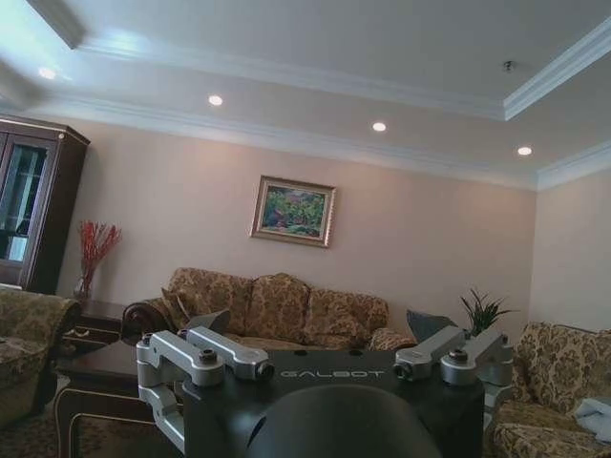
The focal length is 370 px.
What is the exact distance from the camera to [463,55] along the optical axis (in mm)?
2437

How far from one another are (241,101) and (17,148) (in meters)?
2.02

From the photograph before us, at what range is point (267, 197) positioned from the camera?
373.6cm

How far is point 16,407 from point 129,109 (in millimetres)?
2803

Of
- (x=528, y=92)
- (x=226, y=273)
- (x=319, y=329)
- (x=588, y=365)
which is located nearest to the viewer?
(x=588, y=365)

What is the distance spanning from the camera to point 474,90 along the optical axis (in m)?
2.82

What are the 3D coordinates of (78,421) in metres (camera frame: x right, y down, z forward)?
(-0.915, 0.785, 1.525)

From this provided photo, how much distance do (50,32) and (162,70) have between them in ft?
2.53

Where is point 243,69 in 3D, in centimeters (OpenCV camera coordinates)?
(-43.4, -124.5, 285.2)

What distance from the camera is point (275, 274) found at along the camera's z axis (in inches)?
143.21

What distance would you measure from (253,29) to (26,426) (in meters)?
2.70

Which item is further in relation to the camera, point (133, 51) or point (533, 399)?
point (133, 51)

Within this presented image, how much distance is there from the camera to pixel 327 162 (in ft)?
12.58

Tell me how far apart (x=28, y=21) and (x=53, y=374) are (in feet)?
7.73

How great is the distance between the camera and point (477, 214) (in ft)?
12.66

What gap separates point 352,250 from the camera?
3.73m

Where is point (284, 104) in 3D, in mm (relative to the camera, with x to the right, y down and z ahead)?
(-145, -1112, 3264)

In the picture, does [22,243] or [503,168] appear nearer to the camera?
[22,243]

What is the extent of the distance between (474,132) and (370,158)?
39.86 inches

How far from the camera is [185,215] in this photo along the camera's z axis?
12.065 ft

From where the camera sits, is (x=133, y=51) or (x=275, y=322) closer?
(x=133, y=51)

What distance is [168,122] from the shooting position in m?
3.75

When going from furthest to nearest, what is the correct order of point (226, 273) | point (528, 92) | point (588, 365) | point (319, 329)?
1. point (226, 273)
2. point (319, 329)
3. point (528, 92)
4. point (588, 365)
